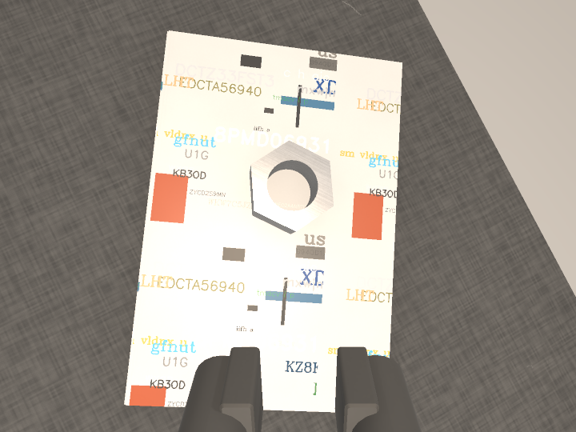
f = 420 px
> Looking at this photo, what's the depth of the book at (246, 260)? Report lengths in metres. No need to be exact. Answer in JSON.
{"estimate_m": 0.21}
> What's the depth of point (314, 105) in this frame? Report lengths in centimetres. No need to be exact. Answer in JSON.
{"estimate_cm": 23}
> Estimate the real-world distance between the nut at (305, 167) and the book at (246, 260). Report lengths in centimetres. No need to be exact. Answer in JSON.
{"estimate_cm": 6}
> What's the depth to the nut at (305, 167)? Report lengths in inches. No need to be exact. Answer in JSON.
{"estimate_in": 8}
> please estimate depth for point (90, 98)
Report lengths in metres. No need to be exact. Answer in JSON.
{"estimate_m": 0.23}
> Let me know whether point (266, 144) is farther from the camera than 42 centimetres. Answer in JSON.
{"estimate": false}
